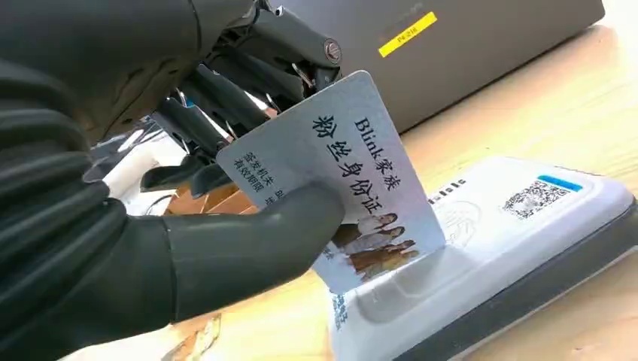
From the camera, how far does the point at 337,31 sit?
40.8 cm
